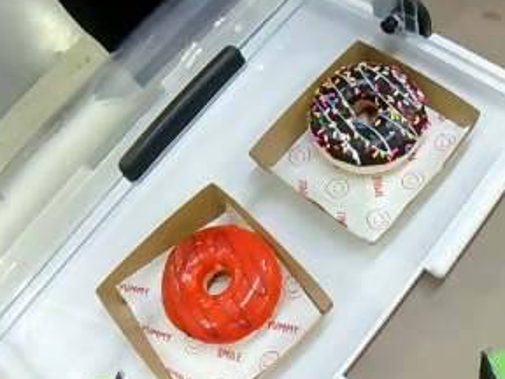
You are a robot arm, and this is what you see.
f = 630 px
Operator: In a mirrored copy of the camera image, which side of the sprinkled chocolate donut seen at 367,118 would the red-glazed donut seen at 223,316 appear on: left or right?
Robot: right
Operator: If a tracker's offset is estimated x minus true x (rightward positive), and it put the estimate on the sprinkled chocolate donut seen at 367,118 when the truth was the red-glazed donut seen at 223,316, is the offset negative or positive?
Robot: positive
